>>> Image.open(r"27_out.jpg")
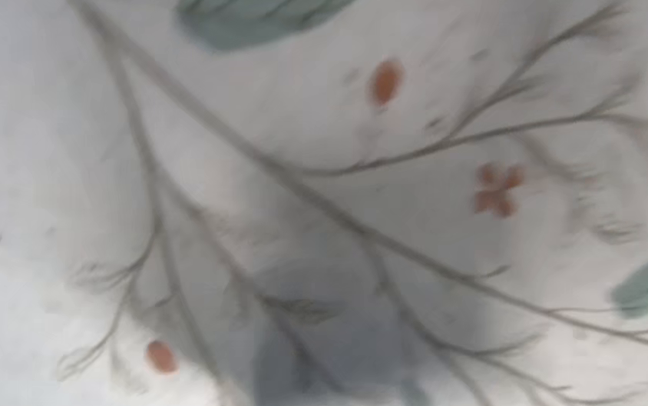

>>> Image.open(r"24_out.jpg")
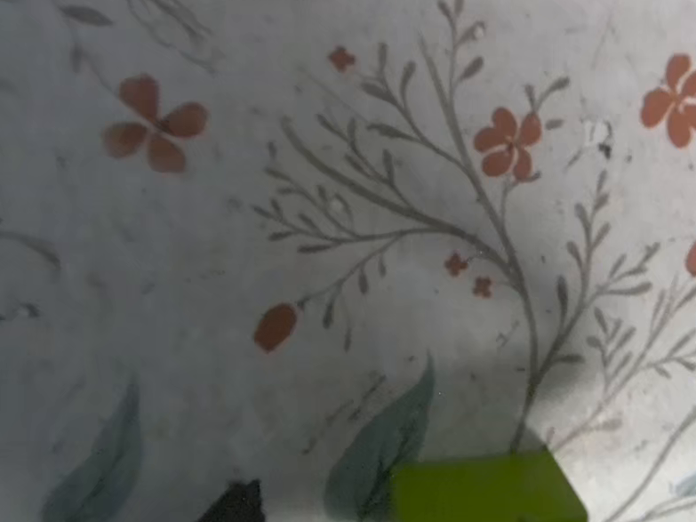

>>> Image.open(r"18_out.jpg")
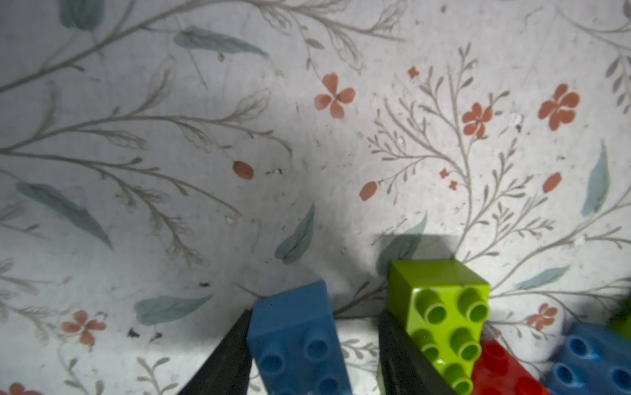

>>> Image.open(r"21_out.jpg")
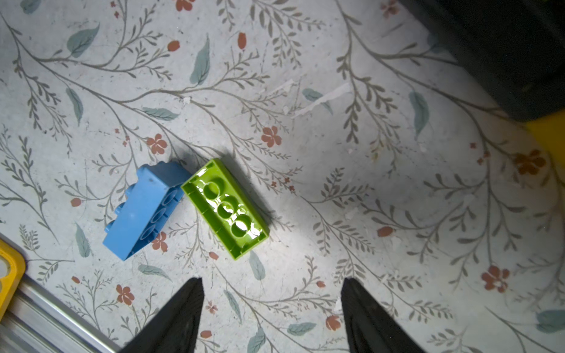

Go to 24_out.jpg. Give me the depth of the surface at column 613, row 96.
Roughly 101mm.
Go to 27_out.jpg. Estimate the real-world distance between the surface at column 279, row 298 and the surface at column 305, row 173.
Approximately 27mm.
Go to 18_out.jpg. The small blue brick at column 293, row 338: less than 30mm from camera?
No.
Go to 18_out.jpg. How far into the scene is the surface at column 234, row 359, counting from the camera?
It's roughly 71mm from the lens.
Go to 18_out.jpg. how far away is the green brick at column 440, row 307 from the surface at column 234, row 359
I'd say 74mm.
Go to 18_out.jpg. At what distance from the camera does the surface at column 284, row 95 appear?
Estimated at 79mm.
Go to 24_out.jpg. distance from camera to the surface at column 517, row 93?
Looks like 101mm.
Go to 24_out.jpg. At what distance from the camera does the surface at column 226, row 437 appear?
Depth: 114mm.
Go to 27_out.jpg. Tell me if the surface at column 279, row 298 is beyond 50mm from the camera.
Yes.
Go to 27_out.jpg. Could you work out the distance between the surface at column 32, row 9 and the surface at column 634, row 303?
139mm
